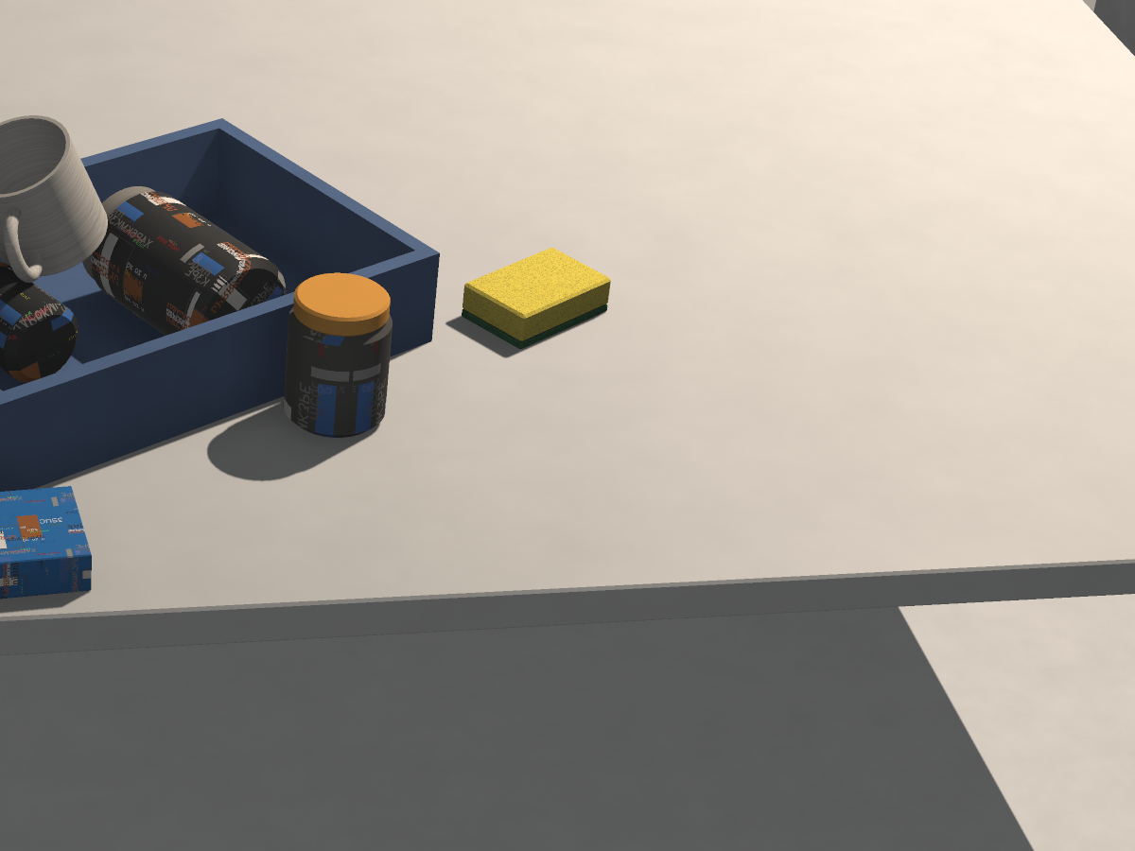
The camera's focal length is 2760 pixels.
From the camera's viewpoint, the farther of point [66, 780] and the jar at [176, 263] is point [66, 780].
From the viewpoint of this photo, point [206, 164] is 2.16 meters away.
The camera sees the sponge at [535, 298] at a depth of 2.07 meters.
